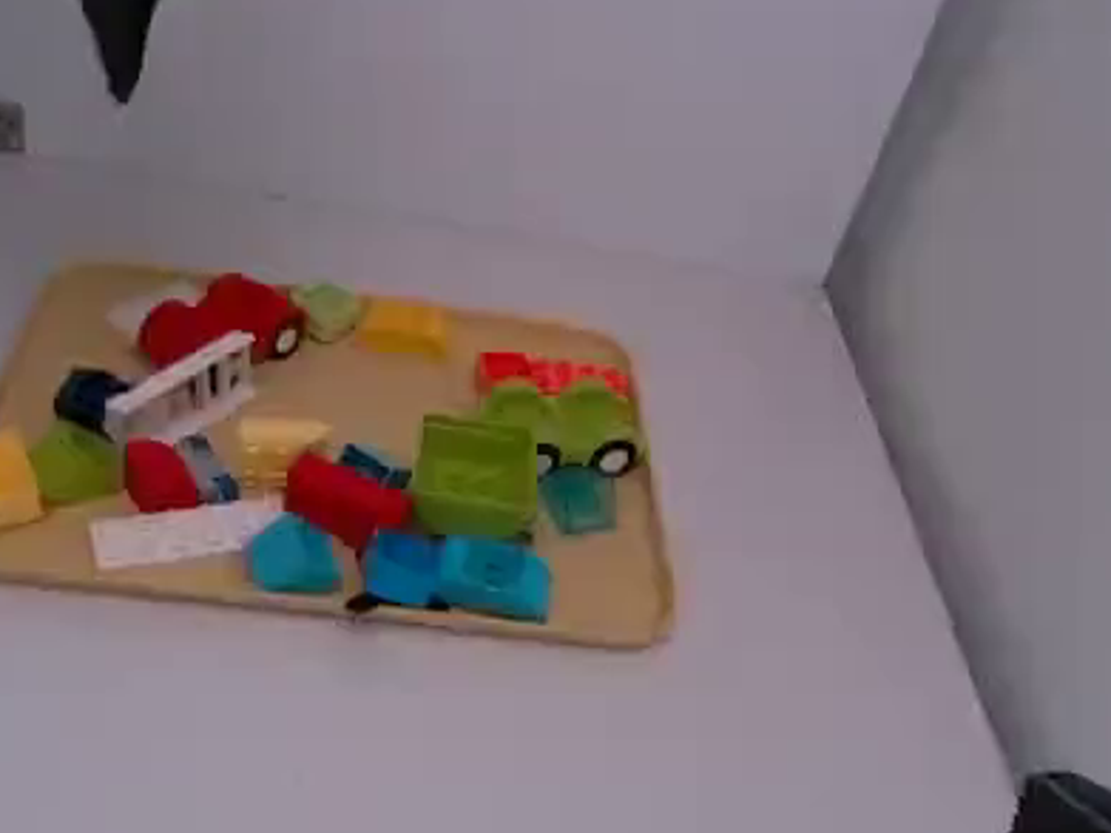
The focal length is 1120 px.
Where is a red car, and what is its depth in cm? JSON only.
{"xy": [237, 305], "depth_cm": 67.7}
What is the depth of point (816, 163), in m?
0.82
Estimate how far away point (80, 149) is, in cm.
82.7
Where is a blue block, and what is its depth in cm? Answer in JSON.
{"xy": [288, 555], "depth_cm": 54.4}
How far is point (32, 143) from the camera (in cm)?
82.4
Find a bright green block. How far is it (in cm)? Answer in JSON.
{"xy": [75, 461], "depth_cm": 56.3}
